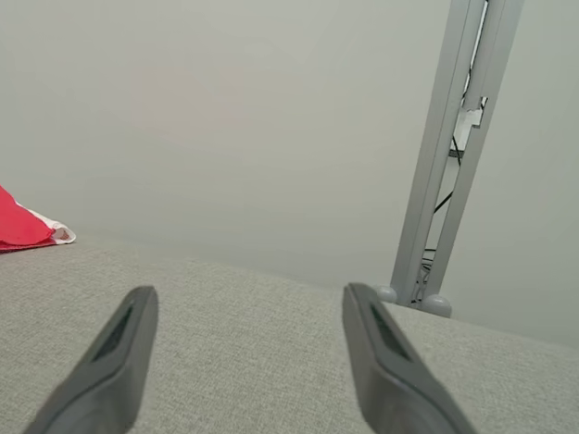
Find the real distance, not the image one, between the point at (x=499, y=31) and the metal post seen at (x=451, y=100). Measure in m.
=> 0.082
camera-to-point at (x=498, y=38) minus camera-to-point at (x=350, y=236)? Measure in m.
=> -0.103
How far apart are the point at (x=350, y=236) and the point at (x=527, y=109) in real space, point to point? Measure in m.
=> 0.250
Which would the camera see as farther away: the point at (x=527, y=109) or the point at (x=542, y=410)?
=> point at (x=527, y=109)
